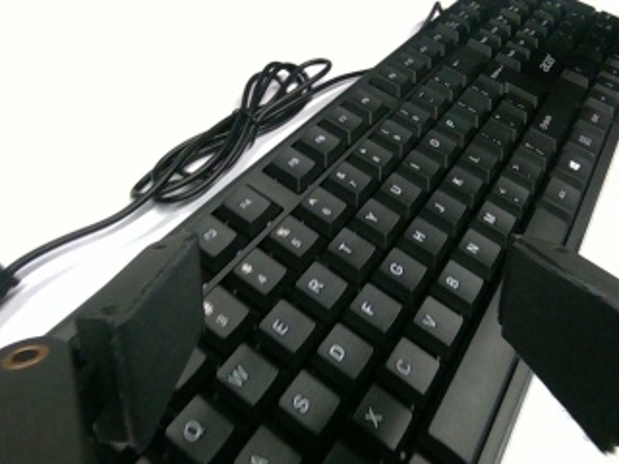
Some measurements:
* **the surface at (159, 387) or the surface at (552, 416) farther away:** The surface at (552, 416).
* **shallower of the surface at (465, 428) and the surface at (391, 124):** The surface at (465, 428).
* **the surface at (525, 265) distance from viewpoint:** 3.4 inches.
